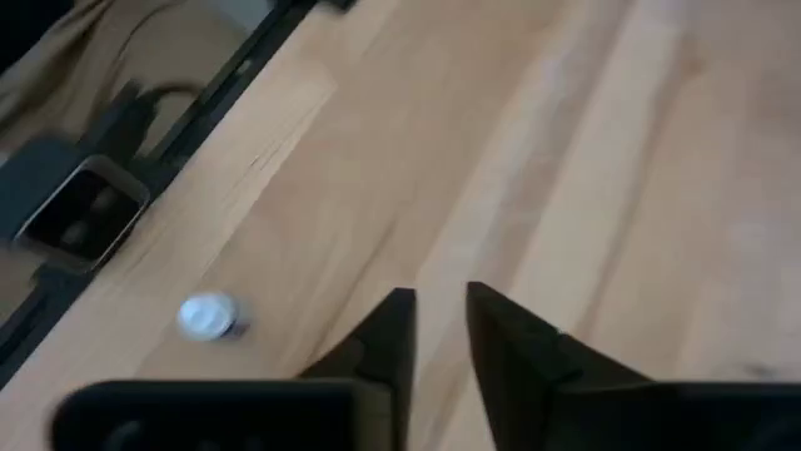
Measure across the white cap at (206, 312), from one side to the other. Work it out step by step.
Actual size ≈ 2.0 cm
Opposite edges: (206, 293), (206, 340)
Size in the image = 340 − 293 = 47 px
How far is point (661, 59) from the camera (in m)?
0.270
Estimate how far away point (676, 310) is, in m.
0.219
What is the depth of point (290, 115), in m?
0.231
